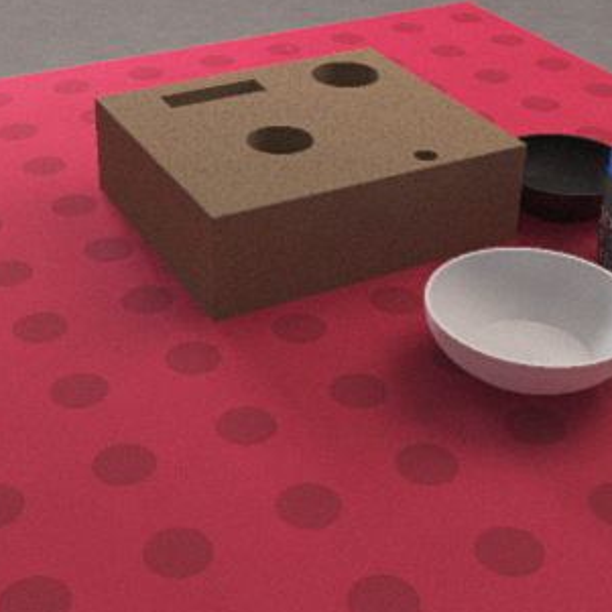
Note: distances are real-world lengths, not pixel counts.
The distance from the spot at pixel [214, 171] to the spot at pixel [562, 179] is 24.0 cm.
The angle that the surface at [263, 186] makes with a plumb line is 90 degrees.
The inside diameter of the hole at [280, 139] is 3.8 cm.
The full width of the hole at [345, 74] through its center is 4.3 cm.
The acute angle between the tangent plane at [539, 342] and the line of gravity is 90 degrees.
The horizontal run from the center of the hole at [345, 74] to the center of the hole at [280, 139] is 10.6 cm.
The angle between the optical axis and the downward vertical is 57 degrees.
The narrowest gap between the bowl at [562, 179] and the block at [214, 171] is 0.6 cm.
